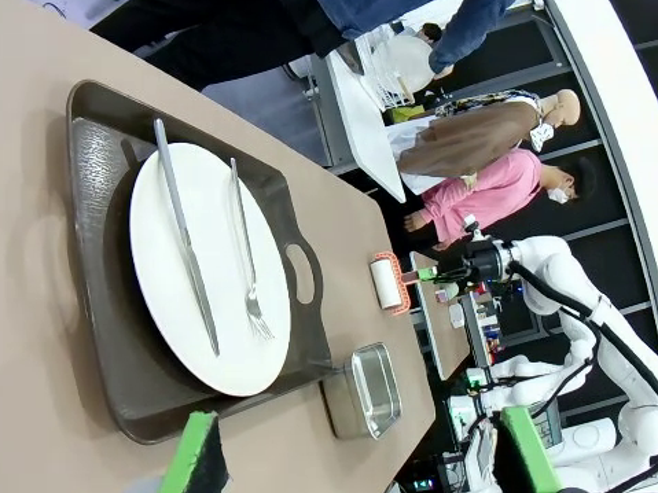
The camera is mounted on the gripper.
- camera proximity pixel <444, 429> vs pixel <14, 186>: pixel <14, 186>
- pixel <91, 183> ↔ pixel <256, 260> distance: 22.7 cm
- pixel <561, 43> depth: 446.6 cm
- camera-to-pixel <91, 183> distance: 37.6 cm
- pixel <323, 368> or pixel <17, 165> nearer camera: pixel <17, 165>
- camera depth of pixel <256, 260>: 56.1 cm
